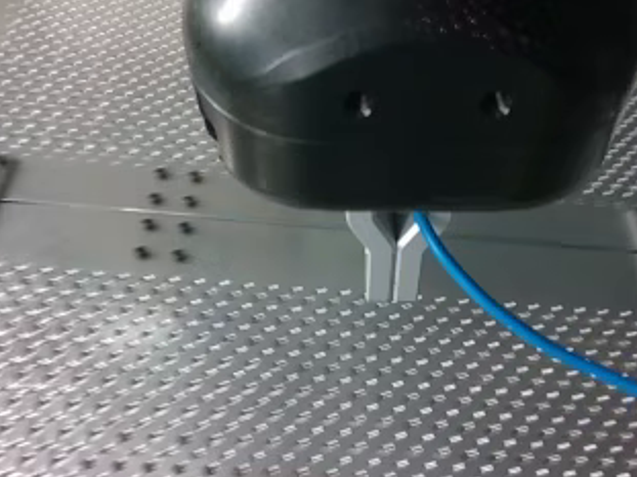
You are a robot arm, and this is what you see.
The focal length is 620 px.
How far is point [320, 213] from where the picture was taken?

About 56.5 cm from the camera.

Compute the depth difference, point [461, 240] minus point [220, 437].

12.3 cm behind.

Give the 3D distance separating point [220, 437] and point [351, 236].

Looks like 20.8 cm.

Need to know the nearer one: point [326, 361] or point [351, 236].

Point [326, 361] is nearer.

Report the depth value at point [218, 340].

About 48.0 cm from the camera.

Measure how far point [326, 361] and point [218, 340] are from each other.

roughly 8.5 cm

